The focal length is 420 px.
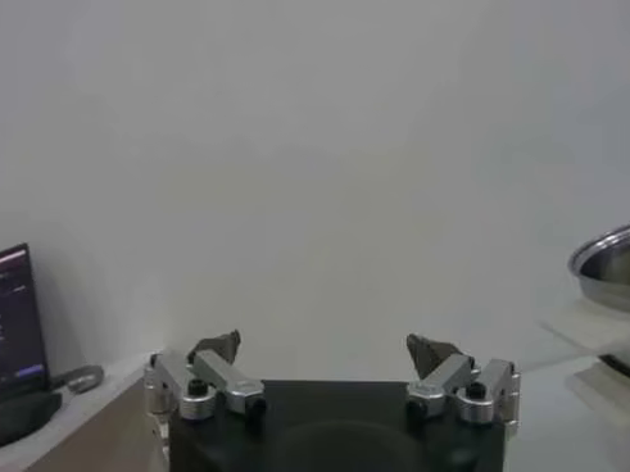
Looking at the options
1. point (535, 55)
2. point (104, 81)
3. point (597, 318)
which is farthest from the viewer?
point (104, 81)

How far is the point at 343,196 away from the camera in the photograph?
2.218ft

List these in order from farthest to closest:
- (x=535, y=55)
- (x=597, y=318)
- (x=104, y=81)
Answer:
(x=104, y=81) > (x=535, y=55) > (x=597, y=318)

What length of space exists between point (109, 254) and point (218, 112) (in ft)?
1.034

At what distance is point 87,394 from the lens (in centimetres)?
57.0

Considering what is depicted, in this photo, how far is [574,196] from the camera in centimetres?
62.9

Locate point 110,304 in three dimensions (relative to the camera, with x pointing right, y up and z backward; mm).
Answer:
(-364, -122, -744)

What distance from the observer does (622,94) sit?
61.4cm

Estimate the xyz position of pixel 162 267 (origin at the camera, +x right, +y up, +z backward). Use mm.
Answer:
(-264, -54, -726)

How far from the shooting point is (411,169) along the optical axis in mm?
660

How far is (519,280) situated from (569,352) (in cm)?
12.7

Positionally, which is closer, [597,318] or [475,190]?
[597,318]

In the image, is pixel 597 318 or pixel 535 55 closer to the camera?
pixel 597 318

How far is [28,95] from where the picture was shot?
0.744m

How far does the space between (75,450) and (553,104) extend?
0.780m

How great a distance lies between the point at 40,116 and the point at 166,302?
402mm

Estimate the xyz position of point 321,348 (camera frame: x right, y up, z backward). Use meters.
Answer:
(0.010, -0.184, -0.692)

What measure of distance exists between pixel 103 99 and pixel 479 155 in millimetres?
630

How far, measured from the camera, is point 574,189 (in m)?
0.629

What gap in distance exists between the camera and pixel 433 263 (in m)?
0.661

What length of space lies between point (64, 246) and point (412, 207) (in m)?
0.612

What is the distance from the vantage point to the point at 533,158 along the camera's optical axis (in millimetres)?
634

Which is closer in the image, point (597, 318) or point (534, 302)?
point (597, 318)
